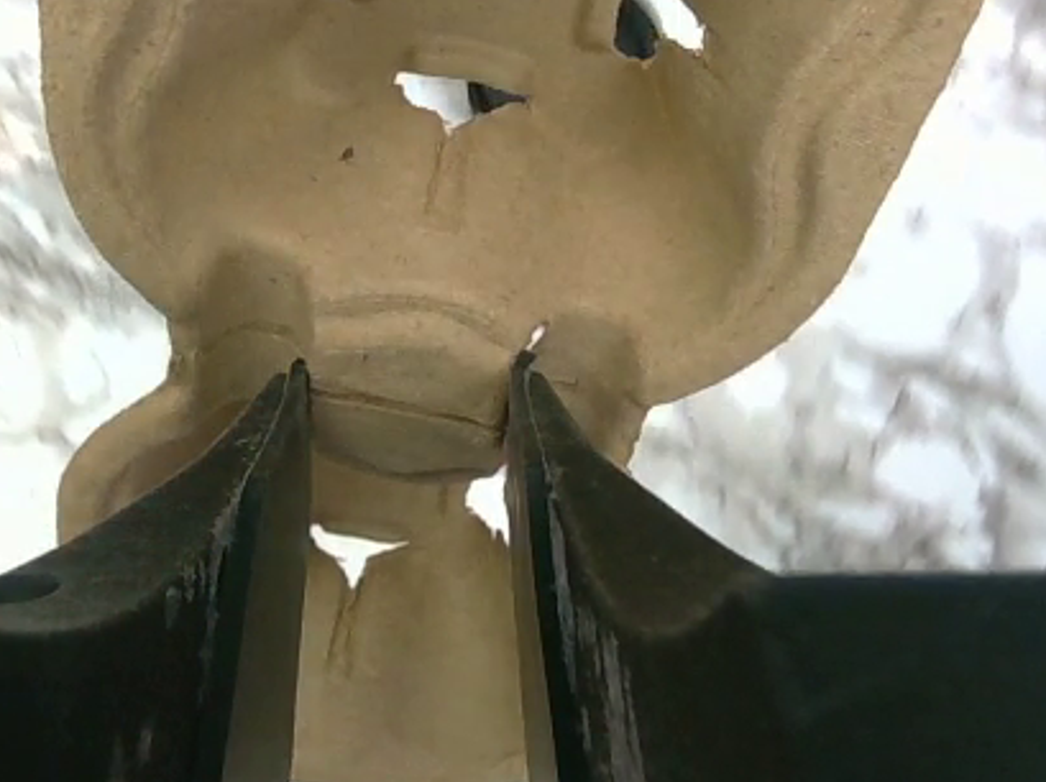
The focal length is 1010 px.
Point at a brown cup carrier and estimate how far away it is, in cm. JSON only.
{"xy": [661, 213], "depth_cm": 14.8}
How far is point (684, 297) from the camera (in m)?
0.142
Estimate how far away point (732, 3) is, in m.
0.132
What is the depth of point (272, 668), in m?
0.115
